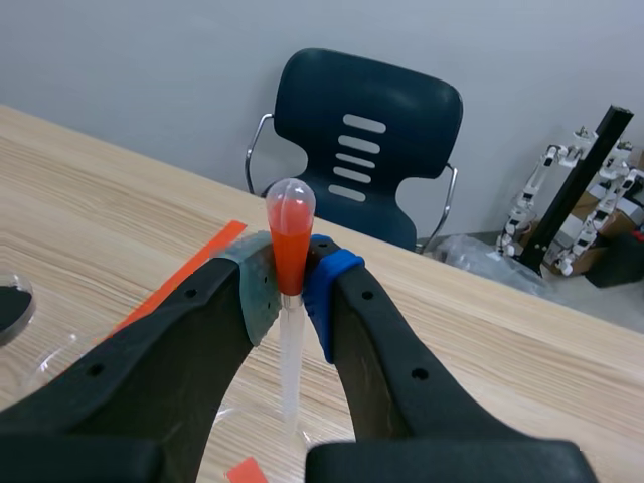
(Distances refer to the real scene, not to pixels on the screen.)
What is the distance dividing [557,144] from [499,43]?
1.802 feet

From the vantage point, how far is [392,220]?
3.486ft

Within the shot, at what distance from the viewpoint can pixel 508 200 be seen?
5.394ft

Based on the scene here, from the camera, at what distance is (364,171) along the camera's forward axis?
1065mm

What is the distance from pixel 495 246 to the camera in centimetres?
167.9

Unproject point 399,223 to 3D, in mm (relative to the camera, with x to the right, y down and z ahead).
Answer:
(193, -42, 1061)

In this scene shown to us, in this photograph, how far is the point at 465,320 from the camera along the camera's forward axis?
1.321ft

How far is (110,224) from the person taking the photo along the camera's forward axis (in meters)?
0.414

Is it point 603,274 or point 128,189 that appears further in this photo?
point 603,274

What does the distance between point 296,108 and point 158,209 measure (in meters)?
0.598

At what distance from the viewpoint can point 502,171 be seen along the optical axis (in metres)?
1.513

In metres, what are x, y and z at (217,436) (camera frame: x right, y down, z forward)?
(-0.075, 0.134, 0.266)

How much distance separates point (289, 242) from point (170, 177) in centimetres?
46.7

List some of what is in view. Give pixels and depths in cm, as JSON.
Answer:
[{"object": "pipette", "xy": [290, 215], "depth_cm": 8.5}]

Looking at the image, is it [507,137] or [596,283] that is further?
[596,283]

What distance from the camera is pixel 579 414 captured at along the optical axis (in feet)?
1.109

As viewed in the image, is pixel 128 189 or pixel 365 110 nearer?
pixel 128 189

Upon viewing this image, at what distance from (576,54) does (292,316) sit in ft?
4.922
